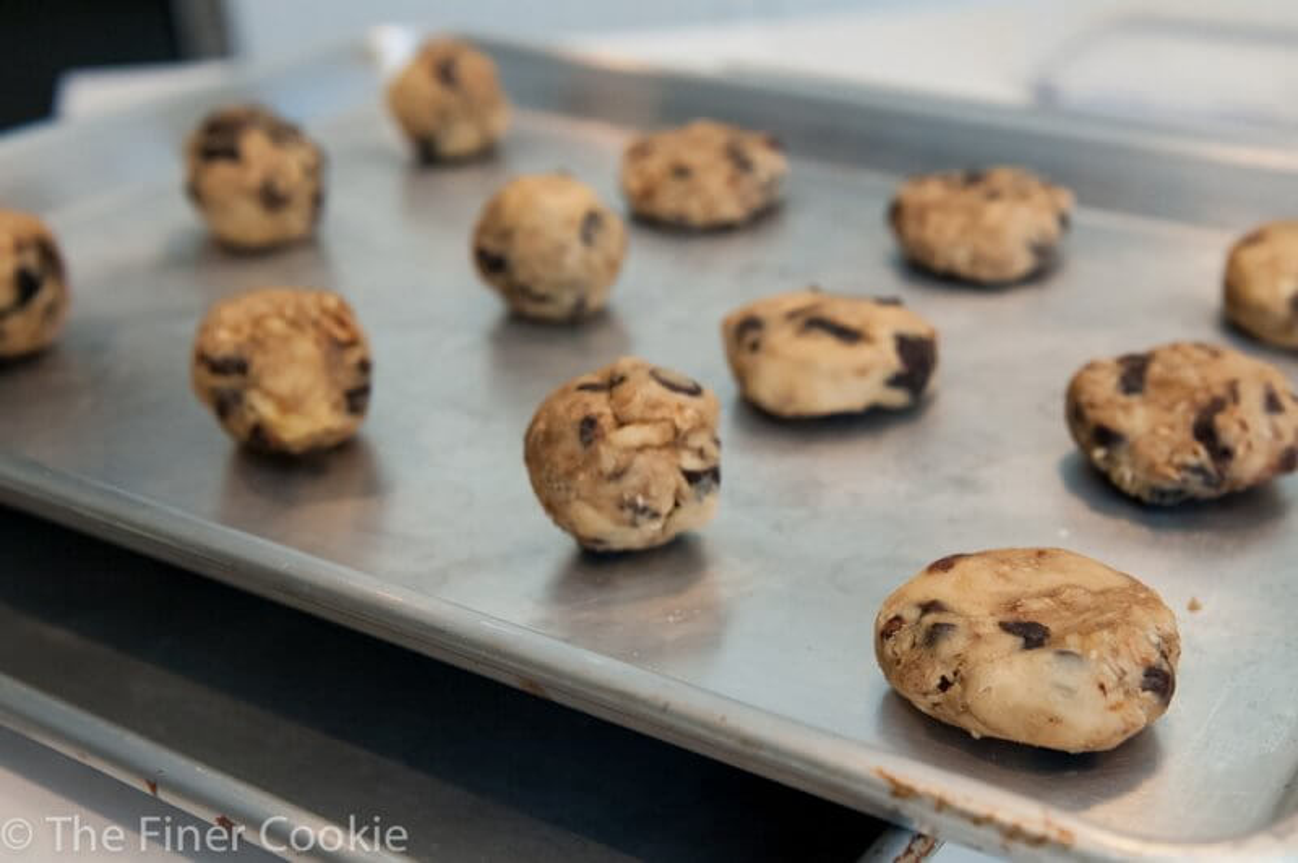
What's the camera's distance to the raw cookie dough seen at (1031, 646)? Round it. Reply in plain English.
The distance between the lens and the raw cookie dough seen at (1031, 646) is 42 cm.
